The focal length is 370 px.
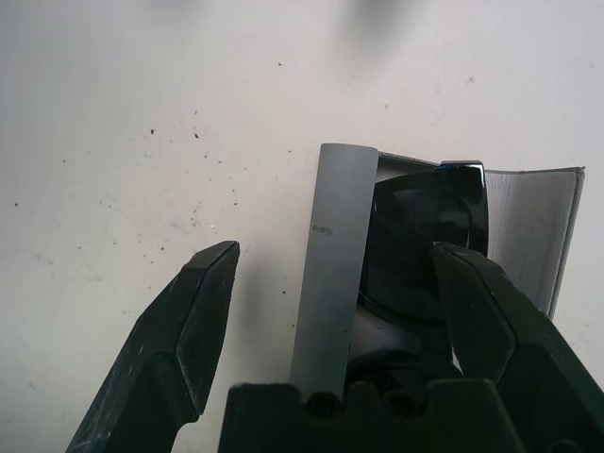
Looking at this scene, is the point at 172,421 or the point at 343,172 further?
the point at 343,172

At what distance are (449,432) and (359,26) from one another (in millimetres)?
153

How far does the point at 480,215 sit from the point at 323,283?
0.063 m

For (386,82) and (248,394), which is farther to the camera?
(386,82)

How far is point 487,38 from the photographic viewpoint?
6.20 inches

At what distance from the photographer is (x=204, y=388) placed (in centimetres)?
9.3

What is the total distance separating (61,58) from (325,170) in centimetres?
12.1

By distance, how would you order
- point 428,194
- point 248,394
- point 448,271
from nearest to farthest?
point 248,394 → point 448,271 → point 428,194

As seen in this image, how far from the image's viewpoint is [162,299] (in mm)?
90

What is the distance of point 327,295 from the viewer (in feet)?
0.471

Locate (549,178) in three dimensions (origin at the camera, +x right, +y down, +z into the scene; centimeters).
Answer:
(8.8, -1.6, 12.9)

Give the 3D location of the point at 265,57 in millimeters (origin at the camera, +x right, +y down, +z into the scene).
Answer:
(-14, -71, 156)

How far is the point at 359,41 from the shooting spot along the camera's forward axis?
15.6 cm

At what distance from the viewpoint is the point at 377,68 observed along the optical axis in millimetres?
158

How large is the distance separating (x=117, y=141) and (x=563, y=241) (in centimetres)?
17.5

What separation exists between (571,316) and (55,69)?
0.258 meters

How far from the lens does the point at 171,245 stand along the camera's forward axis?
0.165 meters

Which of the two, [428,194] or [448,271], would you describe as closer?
[448,271]

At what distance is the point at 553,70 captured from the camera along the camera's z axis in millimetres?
160

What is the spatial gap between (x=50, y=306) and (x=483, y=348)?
17.7 centimetres

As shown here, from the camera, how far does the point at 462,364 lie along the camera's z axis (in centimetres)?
9.9

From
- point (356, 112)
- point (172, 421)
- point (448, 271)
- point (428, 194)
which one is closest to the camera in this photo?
point (172, 421)

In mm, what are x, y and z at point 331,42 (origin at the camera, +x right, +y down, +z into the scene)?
(14, -77, 156)
